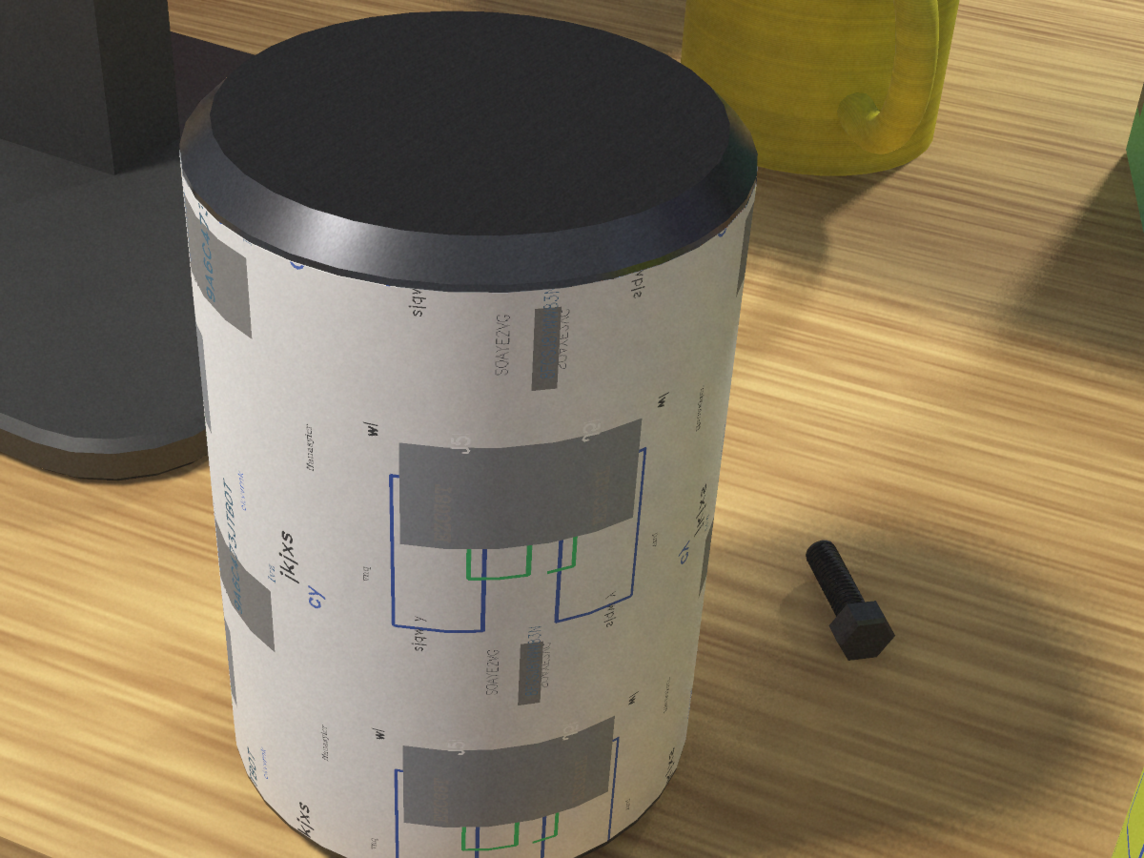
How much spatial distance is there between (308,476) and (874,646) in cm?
12.5

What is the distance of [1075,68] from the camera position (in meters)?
0.515

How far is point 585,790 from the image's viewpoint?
0.242 meters

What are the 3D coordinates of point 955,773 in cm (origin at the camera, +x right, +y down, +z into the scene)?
(6.3, 5.6, 27.4)

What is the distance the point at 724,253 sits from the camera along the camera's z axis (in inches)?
8.03

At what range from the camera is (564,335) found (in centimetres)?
19.2

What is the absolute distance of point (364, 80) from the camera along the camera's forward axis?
0.719ft

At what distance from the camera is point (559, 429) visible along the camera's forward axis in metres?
0.200

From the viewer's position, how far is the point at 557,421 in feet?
0.654

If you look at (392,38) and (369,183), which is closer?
(369,183)

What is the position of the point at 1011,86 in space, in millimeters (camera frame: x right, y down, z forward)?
(132, -103, 502)

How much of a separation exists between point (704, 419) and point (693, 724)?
79 mm

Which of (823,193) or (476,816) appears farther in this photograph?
(823,193)

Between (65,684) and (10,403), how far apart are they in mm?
72

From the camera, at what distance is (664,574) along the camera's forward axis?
8.96 inches

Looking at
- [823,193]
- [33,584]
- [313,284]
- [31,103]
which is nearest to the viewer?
[313,284]

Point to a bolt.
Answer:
(848, 605)

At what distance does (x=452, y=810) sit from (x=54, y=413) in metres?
0.135
